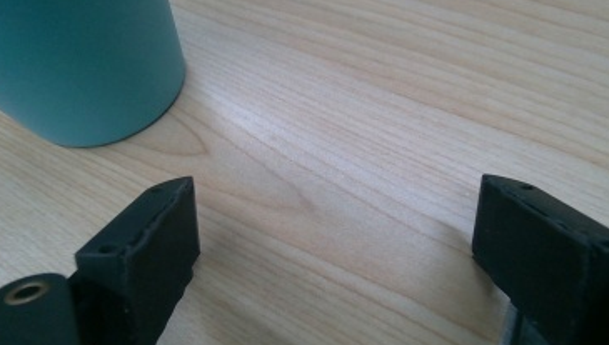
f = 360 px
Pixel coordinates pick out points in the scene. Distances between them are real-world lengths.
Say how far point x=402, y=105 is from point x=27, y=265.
The distance is about 4.9 in.
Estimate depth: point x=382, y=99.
About 4.9 in from the camera.
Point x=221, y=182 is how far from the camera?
4.4 in.
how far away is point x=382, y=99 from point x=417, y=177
I'd say 1.2 in.
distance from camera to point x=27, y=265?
It's 4.0 in away.
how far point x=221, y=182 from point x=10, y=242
~2.4 in
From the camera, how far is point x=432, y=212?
I'd estimate 4.1 in.
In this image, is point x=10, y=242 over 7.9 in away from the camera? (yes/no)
No.
